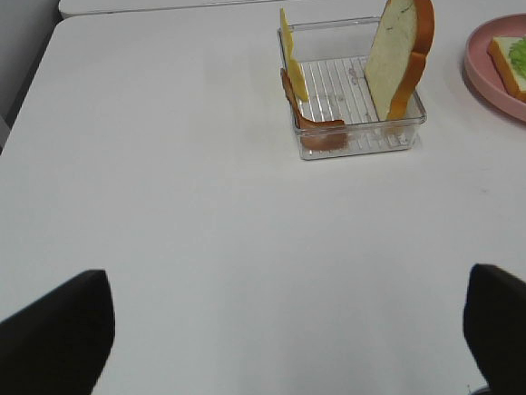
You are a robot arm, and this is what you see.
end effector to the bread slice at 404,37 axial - 36.3 cm.
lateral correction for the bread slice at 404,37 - Right.
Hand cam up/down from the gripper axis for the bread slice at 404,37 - Up.
